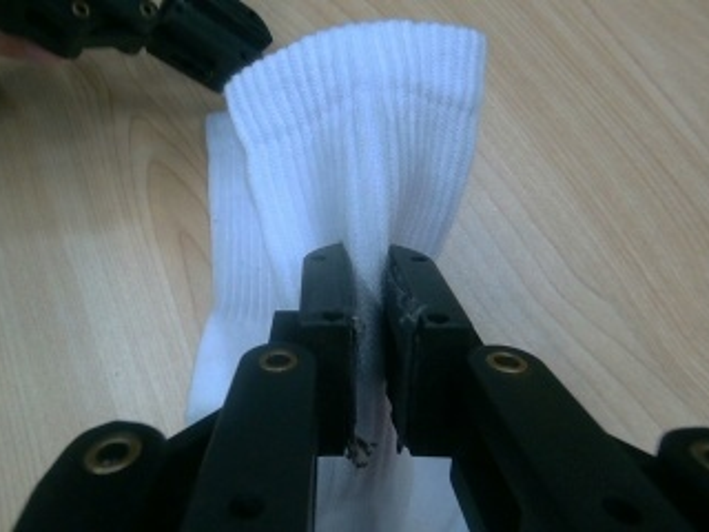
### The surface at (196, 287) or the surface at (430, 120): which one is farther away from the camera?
That's the surface at (196, 287).

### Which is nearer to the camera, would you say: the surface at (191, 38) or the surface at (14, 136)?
The surface at (191, 38), I think.

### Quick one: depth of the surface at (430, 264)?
Maybe 9.8 centimetres.

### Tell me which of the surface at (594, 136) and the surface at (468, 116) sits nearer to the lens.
The nearer one is the surface at (468, 116).

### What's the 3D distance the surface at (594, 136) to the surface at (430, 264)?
Around 15.5 centimetres.

